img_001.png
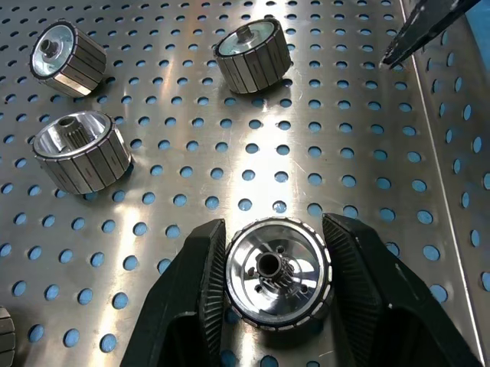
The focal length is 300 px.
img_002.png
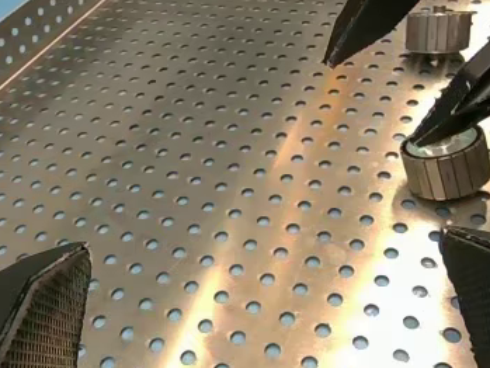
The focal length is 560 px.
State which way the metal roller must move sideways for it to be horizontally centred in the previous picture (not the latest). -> right
